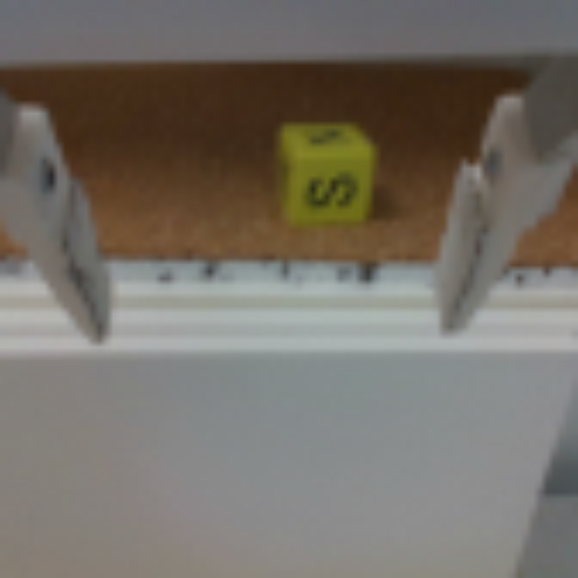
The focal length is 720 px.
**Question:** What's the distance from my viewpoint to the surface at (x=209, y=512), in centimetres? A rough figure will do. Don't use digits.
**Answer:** thirty centimetres

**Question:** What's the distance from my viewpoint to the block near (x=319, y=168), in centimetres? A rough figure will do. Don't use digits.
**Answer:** thirty centimetres

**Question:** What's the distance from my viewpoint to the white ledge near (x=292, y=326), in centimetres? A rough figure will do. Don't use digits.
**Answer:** twenty-eight centimetres

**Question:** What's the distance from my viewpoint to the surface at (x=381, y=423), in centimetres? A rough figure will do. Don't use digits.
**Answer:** twenty-nine centimetres

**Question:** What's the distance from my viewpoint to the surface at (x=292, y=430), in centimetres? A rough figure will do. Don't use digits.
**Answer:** twenty-eight centimetres

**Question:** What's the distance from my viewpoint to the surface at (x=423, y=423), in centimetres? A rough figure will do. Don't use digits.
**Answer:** twenty-nine centimetres

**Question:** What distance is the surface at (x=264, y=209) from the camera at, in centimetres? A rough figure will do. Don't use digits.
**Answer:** thirty-three centimetres

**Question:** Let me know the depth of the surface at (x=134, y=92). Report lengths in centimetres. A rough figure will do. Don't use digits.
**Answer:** forty-six centimetres

